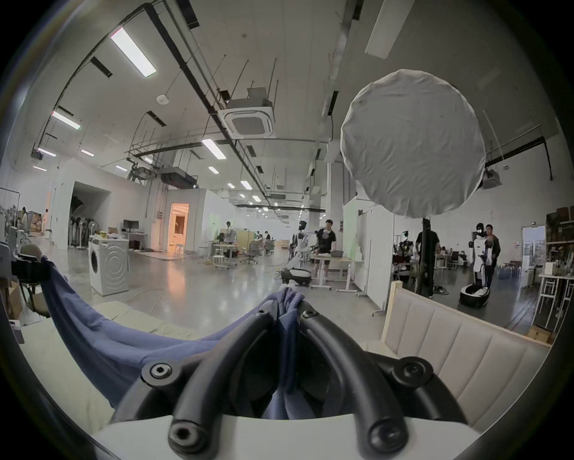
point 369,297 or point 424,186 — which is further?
point 369,297

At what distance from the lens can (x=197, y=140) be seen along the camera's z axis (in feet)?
19.555

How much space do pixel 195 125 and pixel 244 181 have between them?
10.868 feet

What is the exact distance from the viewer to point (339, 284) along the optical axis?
157.37 inches

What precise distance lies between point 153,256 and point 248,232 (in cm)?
389.7

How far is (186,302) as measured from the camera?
217.5 centimetres

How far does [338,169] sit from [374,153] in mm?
5558

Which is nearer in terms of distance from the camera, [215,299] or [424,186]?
[424,186]

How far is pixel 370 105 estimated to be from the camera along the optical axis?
0.633m

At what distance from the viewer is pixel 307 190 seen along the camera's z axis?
8.076 meters

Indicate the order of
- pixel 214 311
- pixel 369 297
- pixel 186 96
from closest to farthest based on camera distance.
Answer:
pixel 214 311, pixel 369 297, pixel 186 96

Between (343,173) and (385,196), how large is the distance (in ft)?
18.045

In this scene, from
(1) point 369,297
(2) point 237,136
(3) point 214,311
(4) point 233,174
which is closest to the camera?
(3) point 214,311

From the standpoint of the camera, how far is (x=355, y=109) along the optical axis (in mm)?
689

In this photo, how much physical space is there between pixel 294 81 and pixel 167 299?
224.48 inches

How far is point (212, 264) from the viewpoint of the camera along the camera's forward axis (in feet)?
18.109

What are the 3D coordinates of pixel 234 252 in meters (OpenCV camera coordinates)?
(-2.038, 0.880, 6.319)

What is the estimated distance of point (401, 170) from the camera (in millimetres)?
746

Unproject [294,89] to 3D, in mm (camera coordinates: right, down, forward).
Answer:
(191, -3994, 3736)

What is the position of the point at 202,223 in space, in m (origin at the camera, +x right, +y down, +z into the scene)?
(-3.541, -0.272, 6.504)

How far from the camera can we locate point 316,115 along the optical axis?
4820 millimetres

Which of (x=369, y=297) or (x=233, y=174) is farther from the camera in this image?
(x=233, y=174)

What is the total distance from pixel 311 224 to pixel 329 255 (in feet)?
11.825
